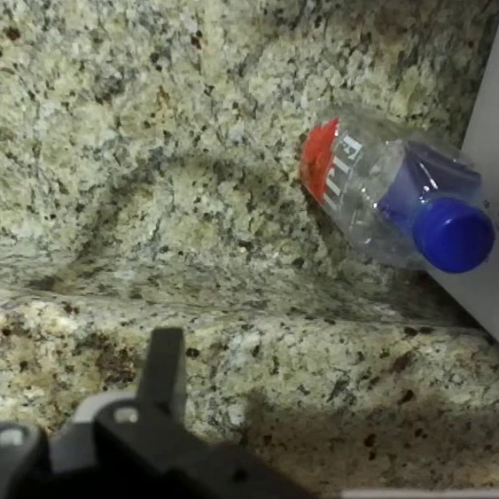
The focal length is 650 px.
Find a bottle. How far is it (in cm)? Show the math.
Pixel: (394, 184)
Edges: (373, 258), (423, 132)
Apparent size = sqrt((423 - 373)**2 + (258 - 132)**2) = 136 px
Physical size ~ 6.5 cm
Depth = focal length * physical size / apparent size = 650 * 6.5 / 136 = 31.1 cm
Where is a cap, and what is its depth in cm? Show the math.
Pixel: (454, 230)
Edges: (417, 215), (487, 255)
Apparent size = sqrt((487 - 417)**2 + (255 - 215)**2) = 81 px
Physical size ~ 3.4 cm
Depth = focal length * physical size / apparent size = 650 * 3.4 / 81 = 27.3 cm
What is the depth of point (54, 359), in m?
0.336
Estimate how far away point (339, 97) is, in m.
0.417
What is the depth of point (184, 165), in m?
0.420
